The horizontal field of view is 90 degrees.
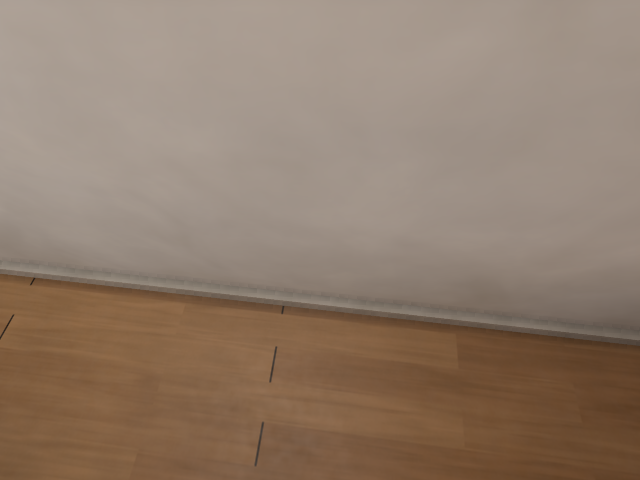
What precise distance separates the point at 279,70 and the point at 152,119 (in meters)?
0.274

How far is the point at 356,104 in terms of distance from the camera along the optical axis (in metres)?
0.504

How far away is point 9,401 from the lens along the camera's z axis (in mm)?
1267

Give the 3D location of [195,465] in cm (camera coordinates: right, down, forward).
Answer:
(-45.3, 82.1, 116.0)

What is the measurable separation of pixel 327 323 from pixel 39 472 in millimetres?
1178

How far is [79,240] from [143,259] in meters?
0.214

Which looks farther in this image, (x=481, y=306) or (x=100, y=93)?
(x=481, y=306)

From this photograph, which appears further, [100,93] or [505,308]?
[505,308]

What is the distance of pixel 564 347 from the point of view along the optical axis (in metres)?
1.335

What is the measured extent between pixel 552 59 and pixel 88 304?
1.784 m

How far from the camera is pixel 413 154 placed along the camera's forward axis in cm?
58.4

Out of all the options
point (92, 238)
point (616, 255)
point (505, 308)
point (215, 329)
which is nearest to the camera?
point (616, 255)

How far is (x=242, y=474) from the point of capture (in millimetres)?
1146

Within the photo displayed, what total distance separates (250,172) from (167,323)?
3.365 feet

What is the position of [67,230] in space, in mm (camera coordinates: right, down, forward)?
(-853, -32, 1077)

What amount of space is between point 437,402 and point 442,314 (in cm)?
33.9

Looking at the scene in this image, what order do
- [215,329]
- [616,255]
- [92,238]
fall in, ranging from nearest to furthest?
[616,255]
[92,238]
[215,329]

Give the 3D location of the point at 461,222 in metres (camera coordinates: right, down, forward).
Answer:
(0.337, -0.042, 0.759)

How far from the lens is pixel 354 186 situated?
68.6 centimetres

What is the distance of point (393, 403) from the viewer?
1246 mm

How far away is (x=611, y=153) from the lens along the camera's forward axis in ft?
1.736

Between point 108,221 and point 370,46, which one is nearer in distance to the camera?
point 370,46

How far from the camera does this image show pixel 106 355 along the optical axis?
1344 mm
